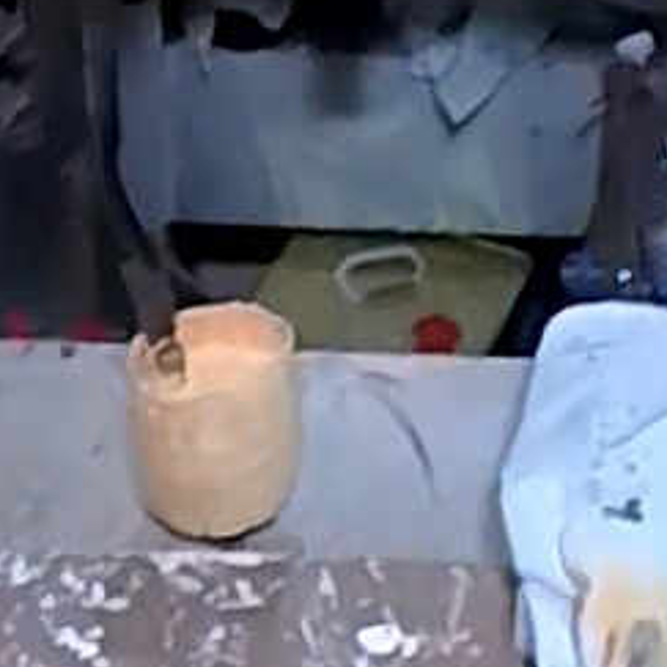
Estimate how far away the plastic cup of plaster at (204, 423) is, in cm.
55.0
